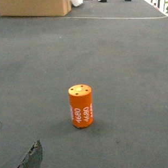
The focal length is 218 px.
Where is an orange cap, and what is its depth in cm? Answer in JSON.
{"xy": [80, 105], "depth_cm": 41.3}
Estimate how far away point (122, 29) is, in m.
1.184
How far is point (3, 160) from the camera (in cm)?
37.0
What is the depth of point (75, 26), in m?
1.254
